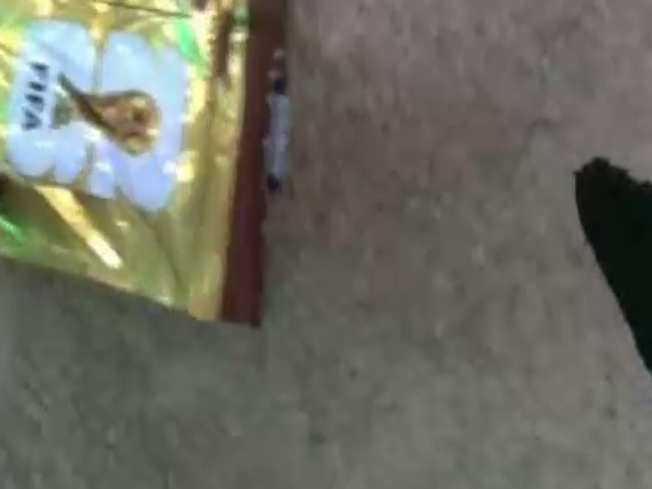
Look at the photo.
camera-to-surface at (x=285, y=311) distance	12.9 centimeters.
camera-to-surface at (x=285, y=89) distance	12.4 centimeters.
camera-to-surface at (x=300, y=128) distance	12.7 centimeters.
